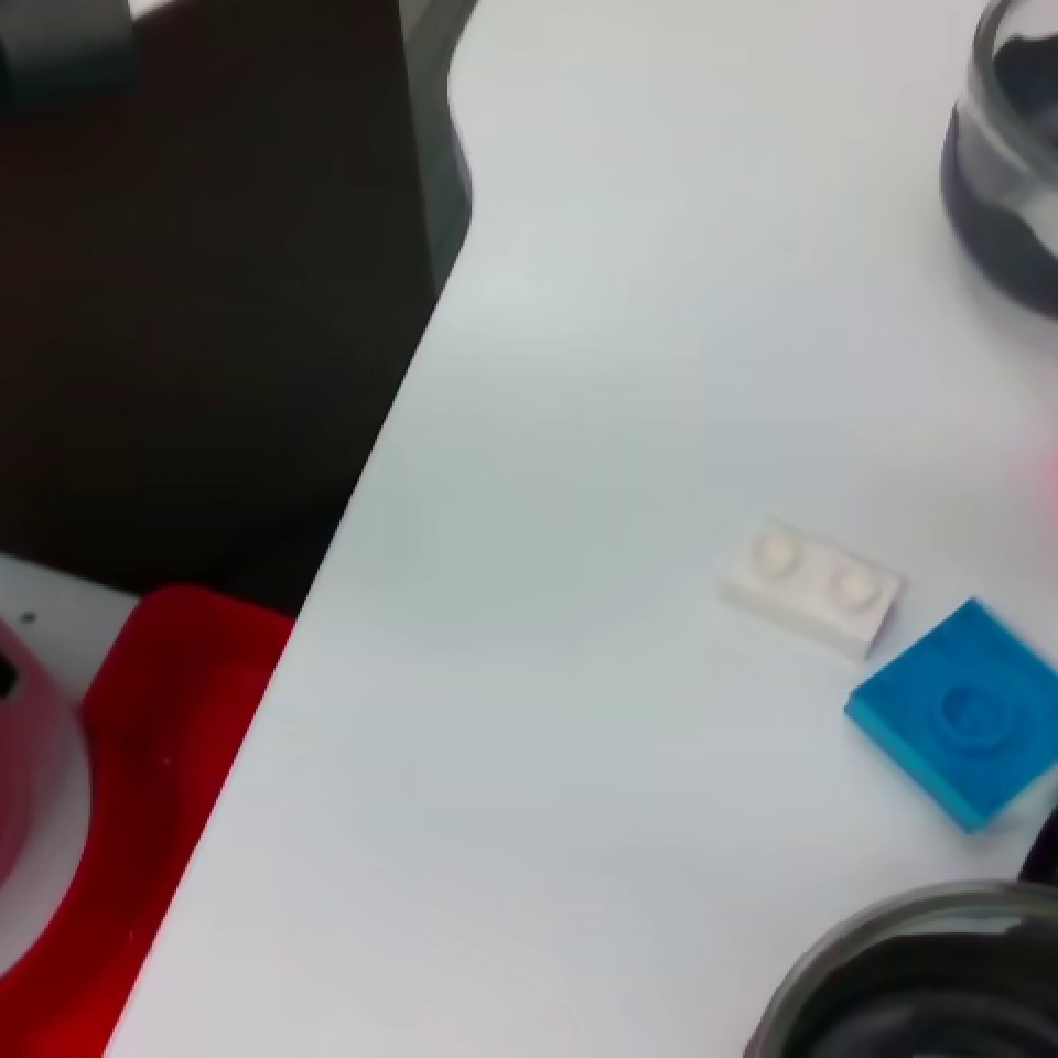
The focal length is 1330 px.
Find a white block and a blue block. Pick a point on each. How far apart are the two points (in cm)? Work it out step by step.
White block: pixel (810, 587), depth ≈ 27.2 cm
Blue block: pixel (975, 710), depth ≈ 25.3 cm
Offset across the image ≈ 3.4 cm
Depth offset = 27.2 - 25.3 = 1.9 cm
Total distance = √(offset across the image² + depth offset²) = √(3.4² + 1.9²) = 3.9 cm
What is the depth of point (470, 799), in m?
0.262
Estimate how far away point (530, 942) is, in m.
0.248
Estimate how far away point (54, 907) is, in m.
0.717
